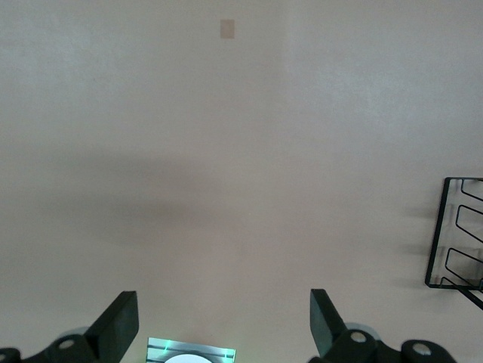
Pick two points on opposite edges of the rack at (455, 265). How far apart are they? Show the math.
Actual span ≈ 22.5 cm
Edge pixels: (453, 177), (453, 289)
Apparent span = 289 - 177 = 112 px
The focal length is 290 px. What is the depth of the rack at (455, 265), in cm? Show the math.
Distance from the camera = focal length * actual span / apparent span = 290 * 22.5 / 112 = 58.3 cm
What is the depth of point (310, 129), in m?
0.530
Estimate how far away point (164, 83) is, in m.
0.519
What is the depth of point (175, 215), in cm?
57.4
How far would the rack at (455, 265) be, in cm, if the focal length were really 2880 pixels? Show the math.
Distance from the camera = focal length * actual span / apparent span = 2880 * 22.5 / 112 = 578.6 cm
